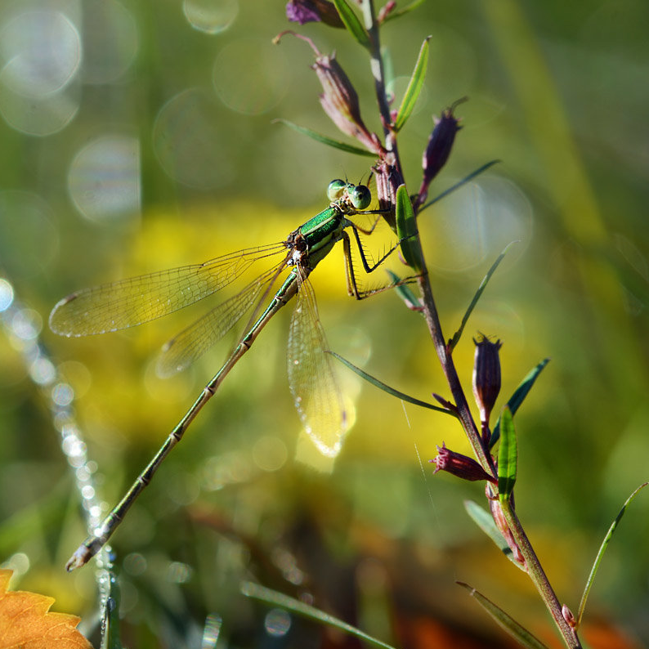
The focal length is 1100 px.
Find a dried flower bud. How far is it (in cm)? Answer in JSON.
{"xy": [342, 101], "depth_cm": 9.8}
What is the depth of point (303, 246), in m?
0.144
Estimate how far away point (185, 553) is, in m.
0.133
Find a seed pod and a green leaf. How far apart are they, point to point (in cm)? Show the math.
Seed pod: pixel (486, 377), depth ≈ 9.2 cm
Green leaf: pixel (602, 553), depth ≈ 8.4 cm
Gap in the image plane ≈ 1.5 cm
Depth gap = 9.2 - 8.4 = 0.8 cm
Straight-line distance = sqrt(gap in the image plane^2 + depth gap^2) = sqrt(1.5^2 + 0.8^2) = 1.7 cm
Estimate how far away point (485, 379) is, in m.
0.092
